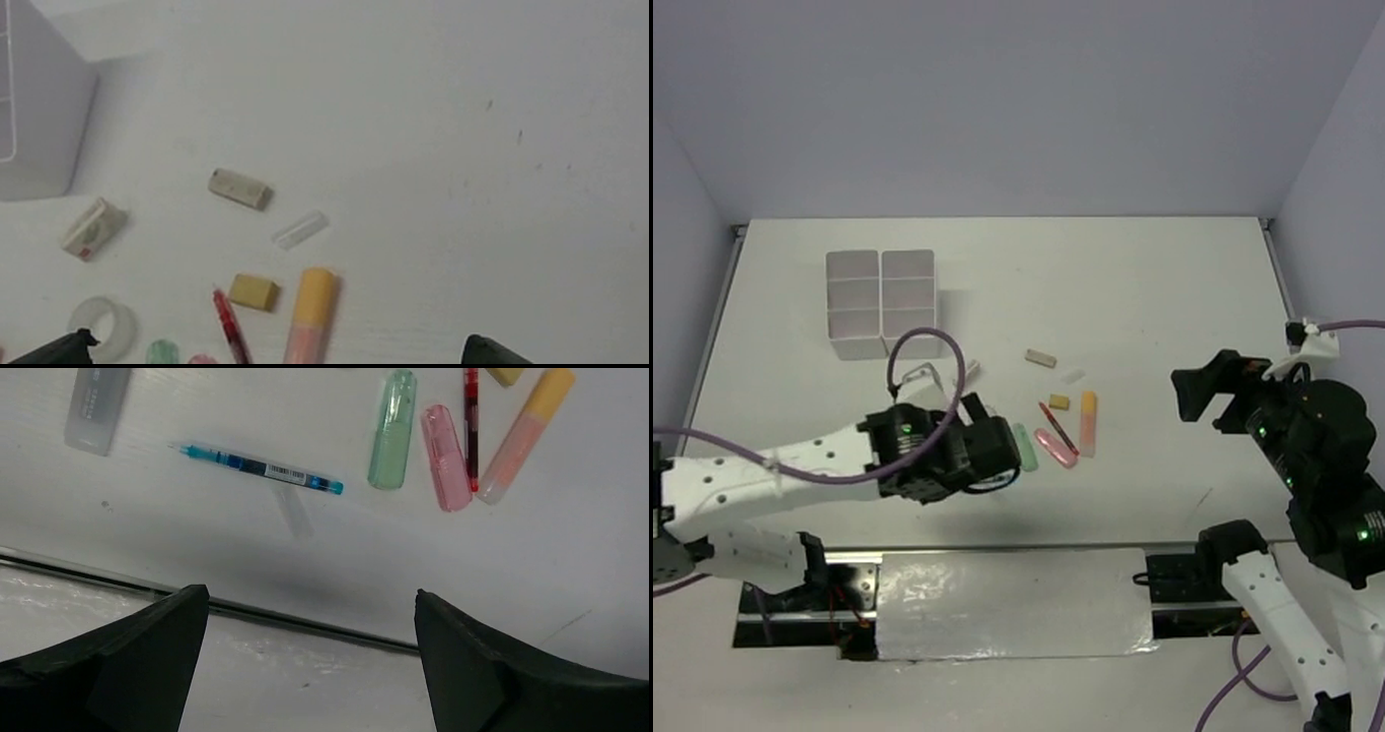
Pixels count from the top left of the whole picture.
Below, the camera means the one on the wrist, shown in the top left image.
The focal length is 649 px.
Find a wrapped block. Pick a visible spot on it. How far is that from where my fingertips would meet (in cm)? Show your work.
Where the fingertips would meet: at (275, 352), depth ≈ 14.9 cm
Wrapped block: at (92, 227), depth ≈ 55.0 cm
Ahead = object depth - fingertip depth = 55.0 - 14.9 = 40.1 cm
Right of the fingertips ≈ -17.1 cm
Down from the fingertips ≈ -5.4 cm
Straight-line distance = sqrt(ahead^2 + right^2 + down^2) = sqrt(40.1^2 + (-17.1)^2 + (-5.4)^2) = 43.9 cm
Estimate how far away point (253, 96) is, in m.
0.57
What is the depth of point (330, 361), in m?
0.45
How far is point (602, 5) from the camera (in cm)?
47.8
